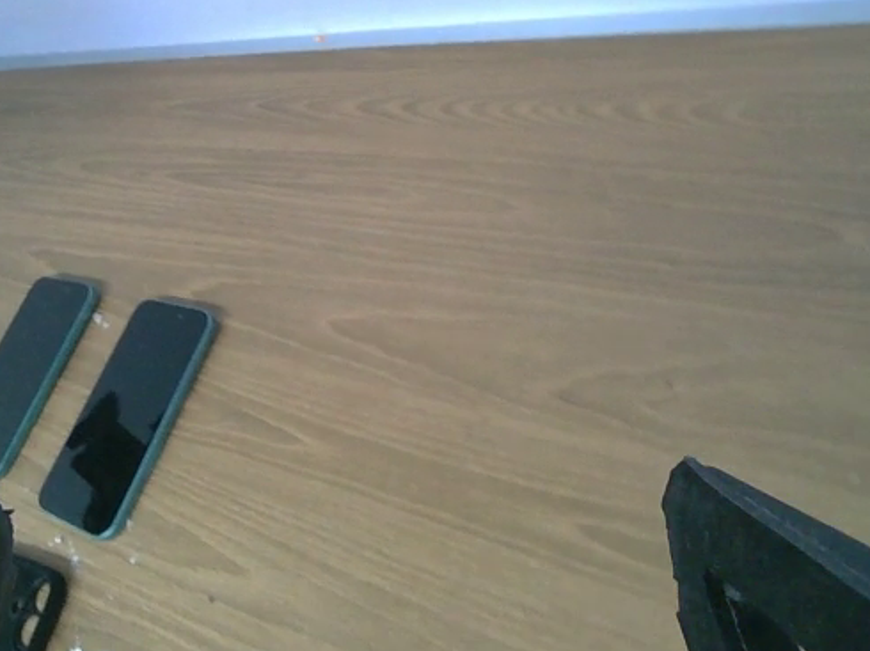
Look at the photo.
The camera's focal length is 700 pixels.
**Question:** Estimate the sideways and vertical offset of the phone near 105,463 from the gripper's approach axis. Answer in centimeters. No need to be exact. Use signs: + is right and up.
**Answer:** [-14, -21]

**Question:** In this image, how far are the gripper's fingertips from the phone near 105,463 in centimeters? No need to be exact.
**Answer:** 35

